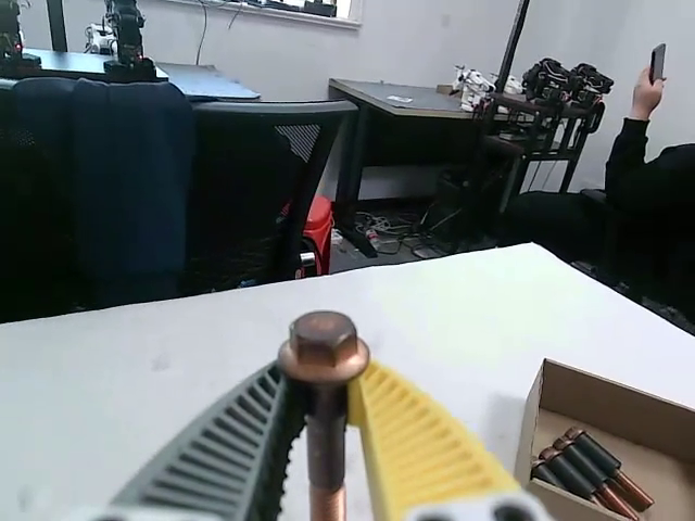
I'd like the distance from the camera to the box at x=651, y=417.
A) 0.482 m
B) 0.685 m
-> A
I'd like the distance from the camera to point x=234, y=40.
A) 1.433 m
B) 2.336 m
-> B
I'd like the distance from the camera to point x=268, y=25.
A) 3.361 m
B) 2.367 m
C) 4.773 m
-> B
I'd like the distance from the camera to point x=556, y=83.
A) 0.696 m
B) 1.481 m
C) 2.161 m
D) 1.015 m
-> C
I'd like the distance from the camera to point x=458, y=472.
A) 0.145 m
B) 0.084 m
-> B
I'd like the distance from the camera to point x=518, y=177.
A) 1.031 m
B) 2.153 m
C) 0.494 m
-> B
